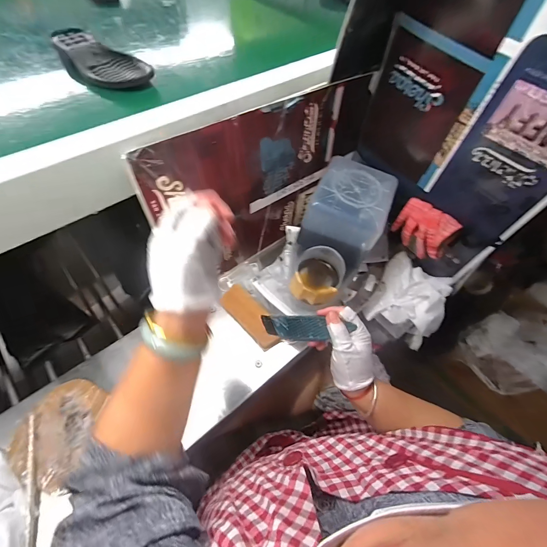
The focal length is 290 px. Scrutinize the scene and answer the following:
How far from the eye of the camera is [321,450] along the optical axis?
356 millimetres

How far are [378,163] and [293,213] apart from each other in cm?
19.9

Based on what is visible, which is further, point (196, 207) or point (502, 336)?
point (502, 336)

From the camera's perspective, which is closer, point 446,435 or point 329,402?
point 446,435

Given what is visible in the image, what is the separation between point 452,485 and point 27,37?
869 mm

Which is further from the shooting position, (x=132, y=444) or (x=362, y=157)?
(x=362, y=157)

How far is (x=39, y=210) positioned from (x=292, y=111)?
37.3 cm

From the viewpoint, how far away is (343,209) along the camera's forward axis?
48.4 centimetres

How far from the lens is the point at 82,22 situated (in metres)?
0.567

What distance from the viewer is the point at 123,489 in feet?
0.818

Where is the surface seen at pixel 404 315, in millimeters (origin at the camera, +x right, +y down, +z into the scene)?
(258, 83, 574)

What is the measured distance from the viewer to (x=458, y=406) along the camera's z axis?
107.7cm

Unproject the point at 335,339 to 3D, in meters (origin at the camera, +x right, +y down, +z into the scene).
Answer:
(0.083, 0.088, 0.388)

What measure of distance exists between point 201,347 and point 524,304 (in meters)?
1.175

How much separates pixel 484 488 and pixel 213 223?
1.053 ft

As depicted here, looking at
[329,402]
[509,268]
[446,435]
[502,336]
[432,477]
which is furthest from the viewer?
[509,268]

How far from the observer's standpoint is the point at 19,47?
481 mm

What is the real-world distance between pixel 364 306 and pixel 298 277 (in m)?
0.152

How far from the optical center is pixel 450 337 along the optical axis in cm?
99.5

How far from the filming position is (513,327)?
0.942 m

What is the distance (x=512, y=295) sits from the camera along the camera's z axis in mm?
1029

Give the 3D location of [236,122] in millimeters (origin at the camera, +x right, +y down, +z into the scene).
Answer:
(-53, -215, 415)

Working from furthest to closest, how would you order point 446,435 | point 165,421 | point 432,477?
point 446,435, point 165,421, point 432,477
